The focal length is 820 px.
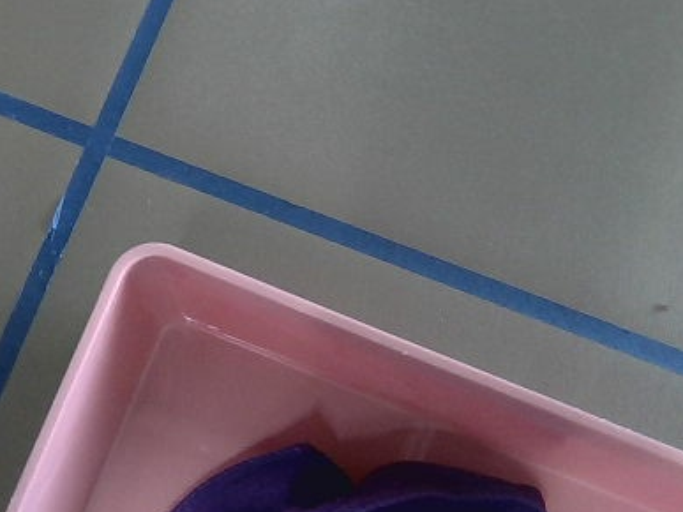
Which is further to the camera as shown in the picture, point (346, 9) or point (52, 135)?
point (346, 9)

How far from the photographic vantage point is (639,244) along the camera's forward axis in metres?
0.386

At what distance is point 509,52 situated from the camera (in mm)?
397

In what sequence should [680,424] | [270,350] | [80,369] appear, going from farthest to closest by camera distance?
[680,424] → [270,350] → [80,369]

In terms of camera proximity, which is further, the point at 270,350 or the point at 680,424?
the point at 680,424

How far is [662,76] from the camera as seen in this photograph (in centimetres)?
40.5

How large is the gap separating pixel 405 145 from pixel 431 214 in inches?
1.34

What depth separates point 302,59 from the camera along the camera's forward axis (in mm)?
381

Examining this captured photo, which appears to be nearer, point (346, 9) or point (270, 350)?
point (270, 350)

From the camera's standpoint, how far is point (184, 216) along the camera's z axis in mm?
359

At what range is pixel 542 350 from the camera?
0.370 m

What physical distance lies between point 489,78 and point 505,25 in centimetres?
2.8

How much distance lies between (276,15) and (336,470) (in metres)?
0.209

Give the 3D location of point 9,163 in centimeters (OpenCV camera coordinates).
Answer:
(-14.7, -4.2, 35.2)

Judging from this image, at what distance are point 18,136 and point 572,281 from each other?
0.257 meters

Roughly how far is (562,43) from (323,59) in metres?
0.113

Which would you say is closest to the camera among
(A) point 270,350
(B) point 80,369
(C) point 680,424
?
(B) point 80,369

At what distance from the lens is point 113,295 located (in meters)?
0.247

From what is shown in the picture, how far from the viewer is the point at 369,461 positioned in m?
0.348

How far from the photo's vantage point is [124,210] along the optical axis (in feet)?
1.167

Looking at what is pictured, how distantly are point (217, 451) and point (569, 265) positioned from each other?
0.580 feet

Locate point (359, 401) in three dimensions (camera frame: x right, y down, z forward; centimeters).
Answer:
(0.8, 6.3, 35.2)

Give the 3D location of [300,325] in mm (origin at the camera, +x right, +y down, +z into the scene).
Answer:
(-14, 24, 277)
